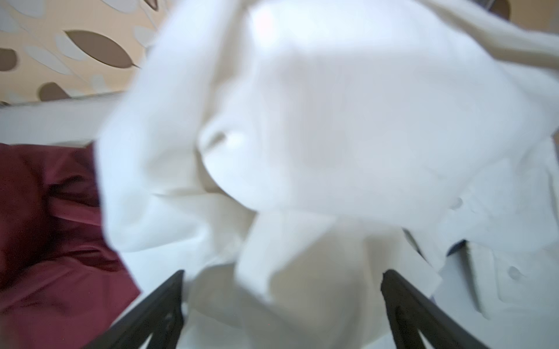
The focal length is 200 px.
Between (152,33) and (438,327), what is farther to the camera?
(152,33)

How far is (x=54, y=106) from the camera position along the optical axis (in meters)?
0.452

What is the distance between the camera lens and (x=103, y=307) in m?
0.234

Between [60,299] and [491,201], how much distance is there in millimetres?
466

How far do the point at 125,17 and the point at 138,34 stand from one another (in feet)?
0.093

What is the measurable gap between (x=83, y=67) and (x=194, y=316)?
1.915 ft

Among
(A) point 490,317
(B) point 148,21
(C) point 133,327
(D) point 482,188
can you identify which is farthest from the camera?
(B) point 148,21

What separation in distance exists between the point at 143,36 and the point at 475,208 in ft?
1.891

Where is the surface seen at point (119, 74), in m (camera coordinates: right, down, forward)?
(-0.376, -0.205, 0.448)

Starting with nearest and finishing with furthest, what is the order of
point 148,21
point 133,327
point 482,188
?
point 133,327
point 482,188
point 148,21

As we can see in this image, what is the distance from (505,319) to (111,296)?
1.420ft

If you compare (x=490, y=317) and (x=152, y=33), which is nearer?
(x=490, y=317)

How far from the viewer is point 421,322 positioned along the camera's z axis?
0.230 feet

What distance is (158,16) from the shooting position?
37.6 cm

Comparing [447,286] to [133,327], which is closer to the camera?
[133,327]

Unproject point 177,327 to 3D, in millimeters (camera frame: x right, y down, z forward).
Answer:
(-46, 64, 85)

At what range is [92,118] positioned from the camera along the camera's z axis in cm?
41.5

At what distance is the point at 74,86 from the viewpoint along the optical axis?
1.485ft

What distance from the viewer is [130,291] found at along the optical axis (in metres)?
0.240

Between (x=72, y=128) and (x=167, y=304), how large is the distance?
0.525 meters

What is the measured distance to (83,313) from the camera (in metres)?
0.232

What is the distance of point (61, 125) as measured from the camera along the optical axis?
413 mm

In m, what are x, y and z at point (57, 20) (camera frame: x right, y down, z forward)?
(-0.416, -0.257, 0.360)
